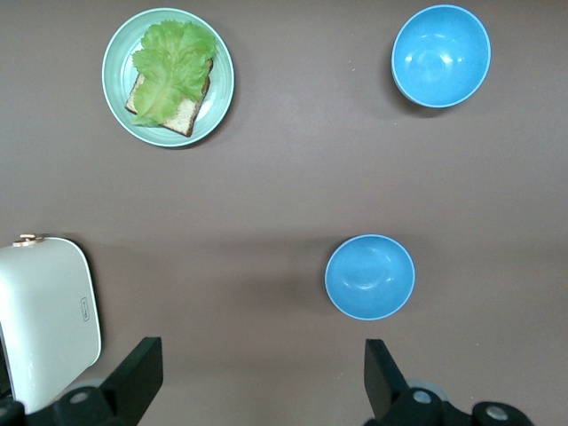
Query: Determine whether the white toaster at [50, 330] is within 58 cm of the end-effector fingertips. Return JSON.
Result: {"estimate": true}
